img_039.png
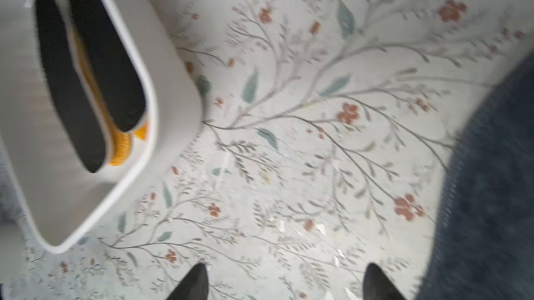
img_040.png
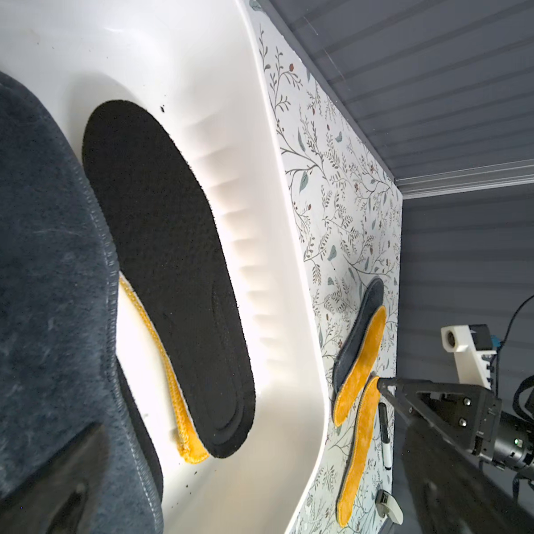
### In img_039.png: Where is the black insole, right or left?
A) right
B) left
B

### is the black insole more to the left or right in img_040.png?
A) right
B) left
B

